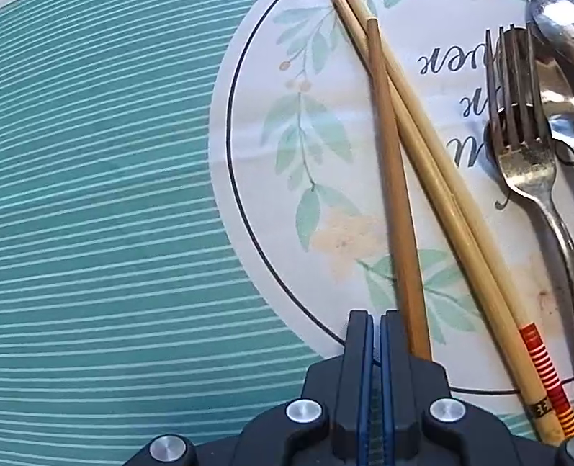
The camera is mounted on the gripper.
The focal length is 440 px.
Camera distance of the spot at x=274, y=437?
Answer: Close to 7.4 cm.
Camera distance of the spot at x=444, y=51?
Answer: Close to 14.5 cm.
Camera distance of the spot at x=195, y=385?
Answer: Close to 13.4 cm.
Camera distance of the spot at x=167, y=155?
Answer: Close to 15.0 cm.
